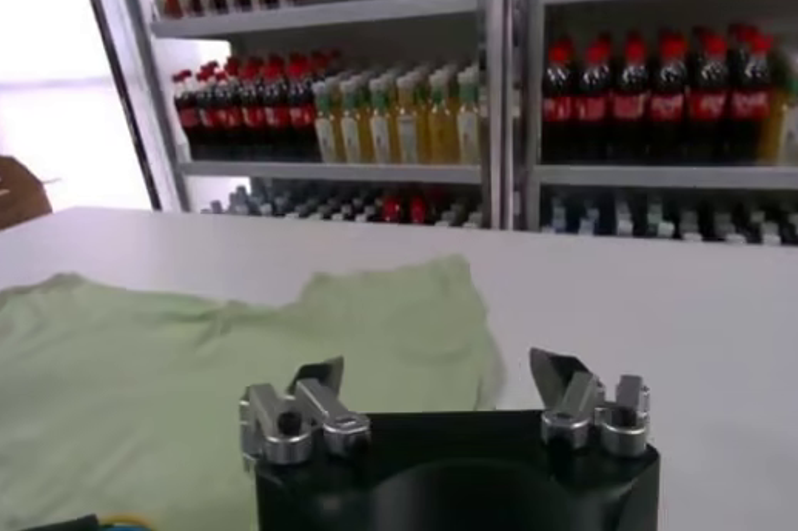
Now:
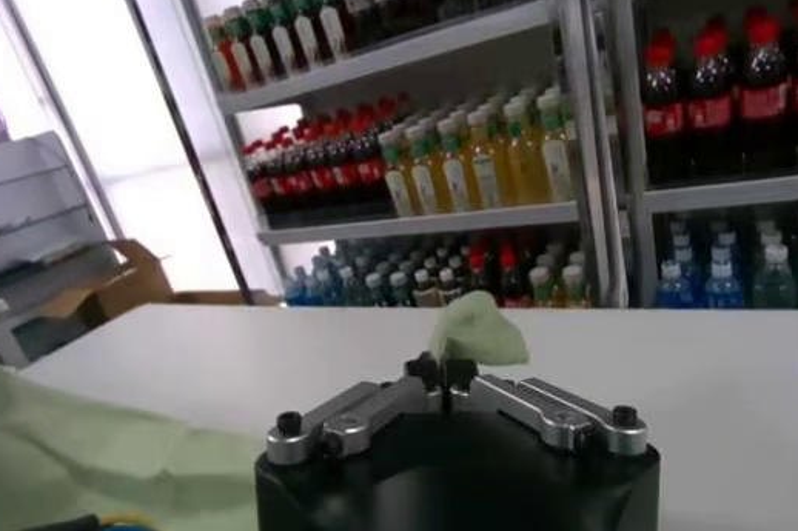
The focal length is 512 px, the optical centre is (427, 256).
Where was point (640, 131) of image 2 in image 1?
[538, 115]
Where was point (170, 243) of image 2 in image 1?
[59, 166]
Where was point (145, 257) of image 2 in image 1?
[24, 178]
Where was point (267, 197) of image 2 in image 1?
[193, 128]
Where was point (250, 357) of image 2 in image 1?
[207, 248]
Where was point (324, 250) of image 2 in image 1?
[241, 188]
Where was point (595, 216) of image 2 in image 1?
[494, 181]
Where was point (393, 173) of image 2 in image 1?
[323, 120]
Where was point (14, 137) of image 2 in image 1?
out of view
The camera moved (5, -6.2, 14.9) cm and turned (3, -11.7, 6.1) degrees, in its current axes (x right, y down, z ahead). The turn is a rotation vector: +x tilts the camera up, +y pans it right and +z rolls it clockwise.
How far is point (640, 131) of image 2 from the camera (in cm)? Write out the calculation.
Match in image 1: (538, 115)
Lens distortion: small
Corrected for the turn = (538, 115) rotated by (-3, 11.7, -6.1) degrees = (636, 118)
Shift in y = 118 - 131 = -13 px
Pixels from centre = 118 - 256 = -138 px
Depth = (focal length * move down - pixels from centre * move ahead) / shift = (512 * (-6.2) - (-138) * 14.9) / (-13) = (-3174.4 - (-2056.2)) / (-13) = -1118.2 / (-13) = 86.0 cm
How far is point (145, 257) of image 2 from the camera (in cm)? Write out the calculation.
Match in image 1: (24, 178)
Lens distortion: small
Corrected for the turn = (24, 178) rotated by (-3, 11.7, -6.1) degrees = (169, 246)
Shift in x = 169 - 145 = 24 px
Pixels from centre = 169 - 427 = -258 px
Depth = (focal length * move right - pixels from centre * move ahead) / shift = (512 * 5 - (-258) * 14.9) / 24 = (2560 - (-3844.2)) / 24 = 6404.2 / 24 = 266.8 cm
